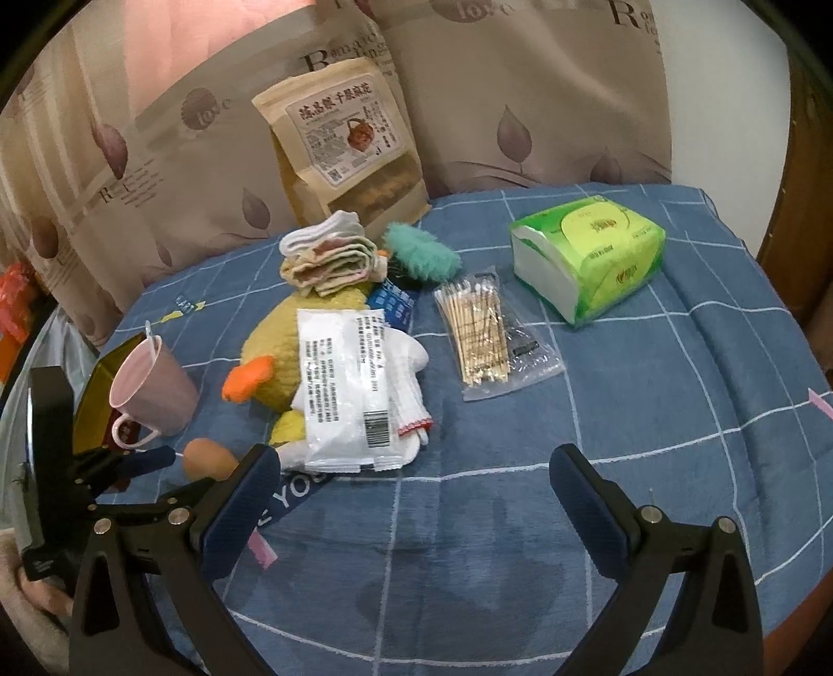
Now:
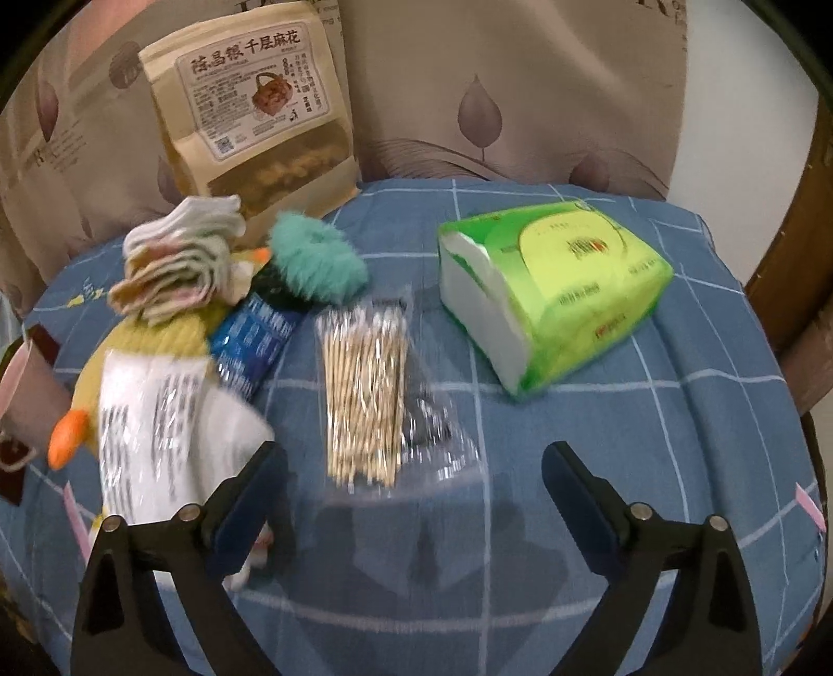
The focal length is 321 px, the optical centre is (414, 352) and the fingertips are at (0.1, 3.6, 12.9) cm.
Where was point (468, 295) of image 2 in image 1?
[535, 264]
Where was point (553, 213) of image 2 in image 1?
[579, 207]
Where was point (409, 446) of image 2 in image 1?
[515, 356]
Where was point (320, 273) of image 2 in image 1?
[433, 262]
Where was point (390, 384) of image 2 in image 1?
[496, 321]
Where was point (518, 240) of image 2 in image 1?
[560, 226]
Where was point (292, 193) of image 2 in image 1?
[386, 211]
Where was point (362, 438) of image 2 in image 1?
[483, 356]
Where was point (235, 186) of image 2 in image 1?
[345, 206]
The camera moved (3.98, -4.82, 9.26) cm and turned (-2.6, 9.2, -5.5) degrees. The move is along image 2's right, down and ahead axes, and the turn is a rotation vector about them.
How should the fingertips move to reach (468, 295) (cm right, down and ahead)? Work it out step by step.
Match in image 1: (535, 264)
Lens distortion: too large to triangulate
Estimated depth ~ 16.9 cm
Right of the camera = (x - centre x) * depth / focal length = (468 - 414) * 16.9 / 321 = 2.8 cm
Down from the camera = (y - centre y) * depth / focal length = (295 - 352) * 16.9 / 321 = -3.0 cm
Offset = (right, down, depth) - fingertips = (2.8, -3.0, 16.9) - (0.1, 3.6, 12.9) = (2.7, -6.6, 4.0) cm
Between the fingers? no
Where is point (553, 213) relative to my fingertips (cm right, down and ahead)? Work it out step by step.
Match in image 1: (579, 207)
Lens distortion: too large to triangulate
Estimated depth ~ 17.6 cm
Right of the camera ~ 8.8 cm
Down from the camera ~ -8.8 cm
Offset = (right, down, depth) - fingertips = (8.8, -8.8, 17.6) - (0.1, 3.6, 12.9) = (8.7, -12.4, 4.7) cm
Between the fingers? no
